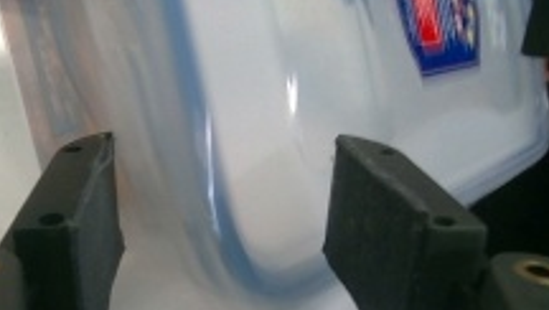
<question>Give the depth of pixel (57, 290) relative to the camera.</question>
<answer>In camera coordinates, pixel (57, 290) has a depth of 7.2 centimetres.</answer>
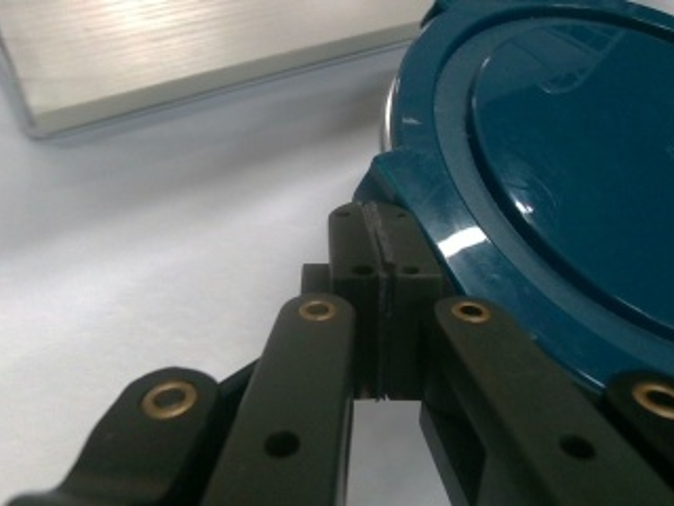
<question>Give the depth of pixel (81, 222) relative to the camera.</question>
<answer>In camera coordinates, pixel (81, 222) has a depth of 15.6 centimetres.</answer>
